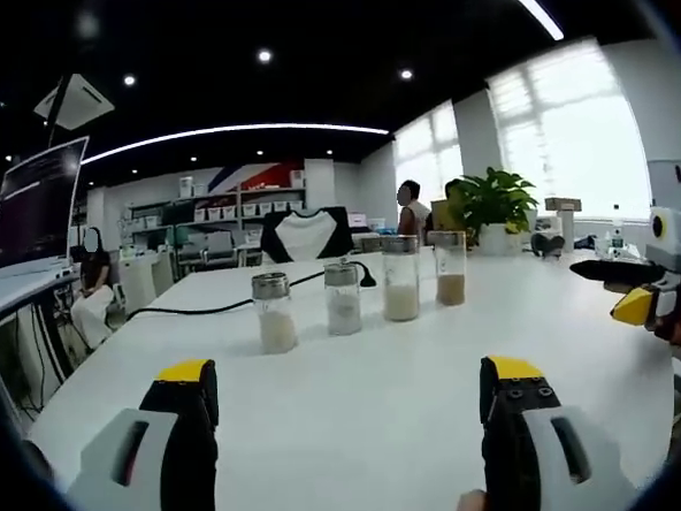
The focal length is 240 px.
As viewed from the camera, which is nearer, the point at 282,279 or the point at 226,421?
the point at 226,421

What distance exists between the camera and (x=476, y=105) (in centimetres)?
223.9

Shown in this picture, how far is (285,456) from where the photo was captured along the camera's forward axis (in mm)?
114

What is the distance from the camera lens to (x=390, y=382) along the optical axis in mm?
195

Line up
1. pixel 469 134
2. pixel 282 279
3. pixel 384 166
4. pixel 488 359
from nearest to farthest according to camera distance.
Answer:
pixel 488 359 → pixel 282 279 → pixel 469 134 → pixel 384 166

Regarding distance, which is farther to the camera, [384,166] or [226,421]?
[384,166]

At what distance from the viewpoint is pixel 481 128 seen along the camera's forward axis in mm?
2294

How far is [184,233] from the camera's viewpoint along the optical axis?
2.861m

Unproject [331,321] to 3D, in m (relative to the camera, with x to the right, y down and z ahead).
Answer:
(-0.012, 0.086, 0.308)

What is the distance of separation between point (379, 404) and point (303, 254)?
1.036 metres

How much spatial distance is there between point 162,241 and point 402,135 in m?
4.858

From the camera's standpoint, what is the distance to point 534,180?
1792 mm

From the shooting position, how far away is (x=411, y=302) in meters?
0.330

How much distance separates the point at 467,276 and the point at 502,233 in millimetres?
389

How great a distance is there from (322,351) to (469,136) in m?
3.218

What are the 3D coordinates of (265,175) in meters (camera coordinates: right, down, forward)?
(-1.573, -1.657, 4.695)

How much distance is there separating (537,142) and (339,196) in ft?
13.441

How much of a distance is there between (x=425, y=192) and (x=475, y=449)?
3.912 meters

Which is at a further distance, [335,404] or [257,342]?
[257,342]

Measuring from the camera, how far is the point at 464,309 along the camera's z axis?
34.9cm

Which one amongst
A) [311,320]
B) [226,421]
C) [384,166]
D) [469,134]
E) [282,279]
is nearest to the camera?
[226,421]

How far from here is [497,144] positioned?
213.3cm

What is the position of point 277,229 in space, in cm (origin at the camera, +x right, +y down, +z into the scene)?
(-32.0, -13.2, 120.6)
